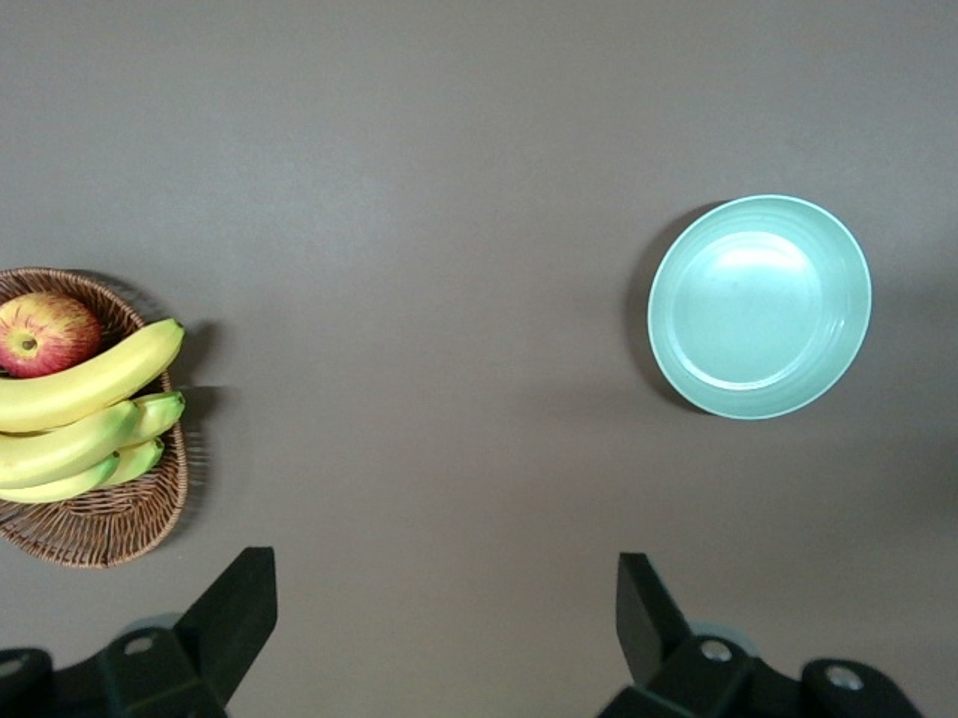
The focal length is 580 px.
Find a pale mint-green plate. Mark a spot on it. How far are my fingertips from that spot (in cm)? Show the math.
Where the fingertips would meet: pixel (447, 584), depth ≈ 16.4 cm
Pale mint-green plate: pixel (759, 299), depth ≈ 52.7 cm
Ahead = object depth - fingertip depth = 52.7 - 16.4 = 36.3 cm
Right of the fingertips ≈ 26.2 cm
Down from the fingertips ≈ -12.2 cm
Total distance = √(ahead² + right² + down²) = √(36.3² + 26.2² + (-12.2)²) = 46.4 cm
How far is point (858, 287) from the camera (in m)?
0.507
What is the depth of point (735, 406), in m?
0.534
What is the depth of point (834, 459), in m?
0.561
